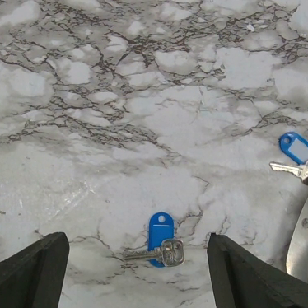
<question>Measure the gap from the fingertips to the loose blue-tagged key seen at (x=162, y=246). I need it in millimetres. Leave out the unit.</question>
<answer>140</answer>
